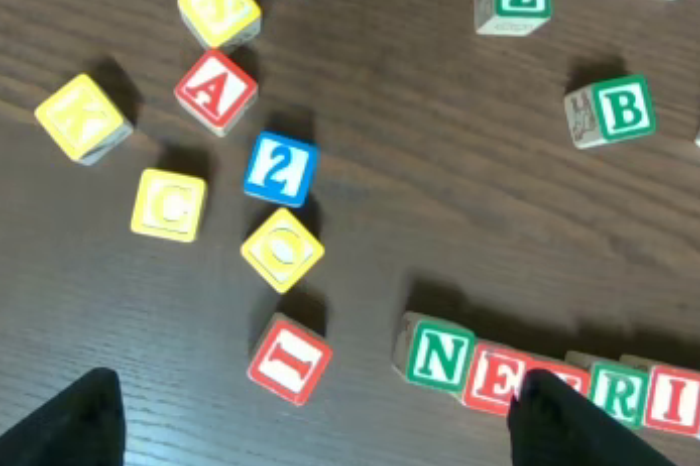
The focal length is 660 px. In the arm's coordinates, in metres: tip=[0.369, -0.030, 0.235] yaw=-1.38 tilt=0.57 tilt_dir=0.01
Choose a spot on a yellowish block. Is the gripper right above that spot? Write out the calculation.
Yellowish block: pixel (87, 126)
Spot straight below the gripper: (255, 291)
Gap right in the picture ≈ -0.081 m
Gap up in the picture ≈ 0.078 m
Picture right, in the arm's axes = (cos(yaw), sin(yaw)) = (cos(-1.38), sin(-1.38)) = (0.190, -0.982)
Picture up, in the arm's axes = (-sin(yaw), cos(yaw)) = (0.982, 0.190)
Move = gap right × picture right + gap up × picture up = -0.081 × (0.190, -0.982) + 0.078 × (0.982, 0.190) = (0.061, 0.094) m
Goal = tip + move = (0.369, -0.030) + (0.061, 0.094) = (0.430, 0.064) m
Distance to move = √(0.061² + 0.094²) = 0.112 m
Lined up (within 0.02 m)? 0.112 ≥ 0.02, so no
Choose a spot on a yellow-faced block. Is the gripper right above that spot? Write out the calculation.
Yellow-faced block: pixel (283, 253)
Spot straight below the gripper: (255, 291)
Gap right in the picture ≈ 0.011 m
Gap up in the picture ≈ 0.020 m
Picture right, in the arm's axes = (cos(yaw), sin(yaw)) = (cos(-1.38), sin(-1.38)) = (0.190, -0.982)
Picture up, in the arm's axes = (-sin(yaw), cos(yaw)) = (0.982, 0.190)
Move = gap right × picture right + gap up × picture up = 0.011 × (0.190, -0.982) + 0.020 × (0.982, 0.190) = (0.022, -0.007) m
Goal = tip + move = (0.369, -0.030) + (0.022, -0.007) = (0.391, -0.037) m
Distance to move = √(0.022² + (-0.007)²) = 0.023 m
Lined up (within 0.02 m)? 0.023 ≥ 0.02, so no
